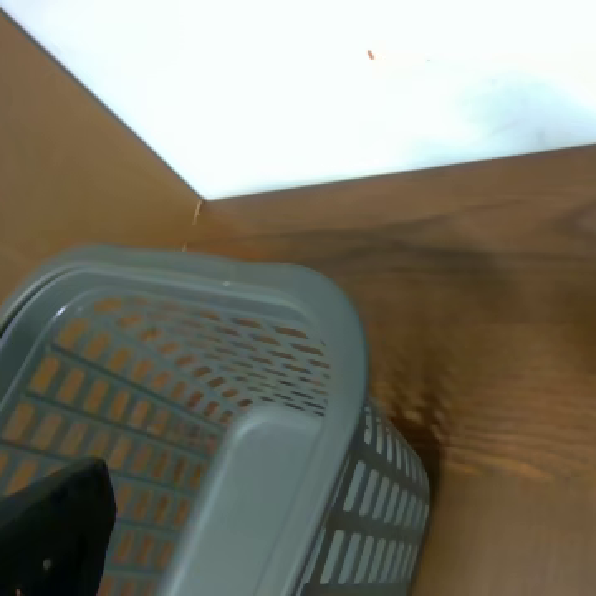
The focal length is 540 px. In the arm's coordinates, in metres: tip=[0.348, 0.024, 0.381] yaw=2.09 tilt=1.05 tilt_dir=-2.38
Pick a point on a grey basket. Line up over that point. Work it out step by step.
Grey basket: at (169, 363)
Going straight down, the gripper lands at: (556, 590)
Gap right in the picture ≈ -0.283 m
Gap up in the picture ≈ 0.173 m
Picture right, in the arm's axes = (cos(yaw), sin(yaw)) = (cos(2.09), sin(2.09)) = (-0.496, 0.868)
Picture up, in the arm's axes = (-sin(yaw), cos(yaw)) = (-0.868, -0.496)
Move = gap right × picture right + gap up × picture up = -0.283 × (-0.496, 0.868) + 0.173 × (-0.868, -0.496) = (-0.010, -0.331) m
New position = tip + move = (0.348, 0.024) + (-0.010, -0.331) = (0.338, -0.307) m
Length of the move = √((-0.010)² + (-0.331)²) = 0.331 m
Already lined up (within 0.02 m)? 0.331 ≥ 0.02, so no
